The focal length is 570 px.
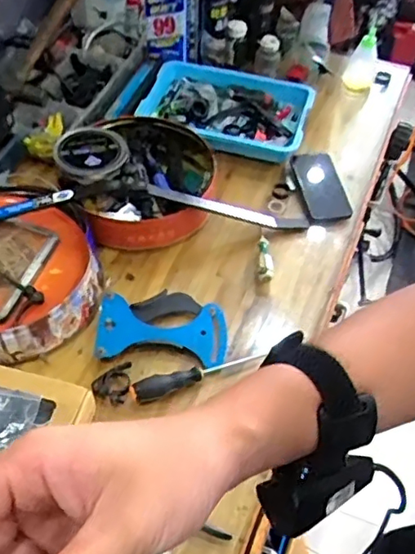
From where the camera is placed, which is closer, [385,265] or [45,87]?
[45,87]

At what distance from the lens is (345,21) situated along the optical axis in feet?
4.51

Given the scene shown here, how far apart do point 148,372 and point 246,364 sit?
147mm

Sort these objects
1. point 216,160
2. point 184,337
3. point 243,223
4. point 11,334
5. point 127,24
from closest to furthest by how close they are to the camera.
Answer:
1. point 11,334
2. point 184,337
3. point 243,223
4. point 216,160
5. point 127,24

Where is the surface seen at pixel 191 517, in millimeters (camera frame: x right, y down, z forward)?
(-7, 100, 225)

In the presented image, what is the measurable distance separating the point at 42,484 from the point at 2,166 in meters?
0.97

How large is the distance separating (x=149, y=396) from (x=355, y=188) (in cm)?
64.7

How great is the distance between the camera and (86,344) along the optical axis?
83.5 centimetres

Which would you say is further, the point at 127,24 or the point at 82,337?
the point at 127,24

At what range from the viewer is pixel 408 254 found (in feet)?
7.19

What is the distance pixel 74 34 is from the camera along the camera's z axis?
51.89 inches

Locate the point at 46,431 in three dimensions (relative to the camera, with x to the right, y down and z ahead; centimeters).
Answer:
(-6.7, 6.4, 22.8)

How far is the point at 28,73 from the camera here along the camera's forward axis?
1201 millimetres

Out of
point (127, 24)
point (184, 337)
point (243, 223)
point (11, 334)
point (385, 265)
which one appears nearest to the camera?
point (11, 334)

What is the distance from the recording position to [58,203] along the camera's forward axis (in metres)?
0.89

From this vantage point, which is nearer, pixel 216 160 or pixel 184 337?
pixel 184 337

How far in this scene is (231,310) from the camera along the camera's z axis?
959mm

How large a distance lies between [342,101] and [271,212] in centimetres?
40.9

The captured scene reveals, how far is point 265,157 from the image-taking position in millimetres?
1168

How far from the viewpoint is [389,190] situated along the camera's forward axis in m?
2.26

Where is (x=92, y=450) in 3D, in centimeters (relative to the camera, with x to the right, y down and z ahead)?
(-4.7, 7.1, 22.4)

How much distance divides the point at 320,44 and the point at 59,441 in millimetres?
1390

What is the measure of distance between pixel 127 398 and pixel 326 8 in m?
1.00
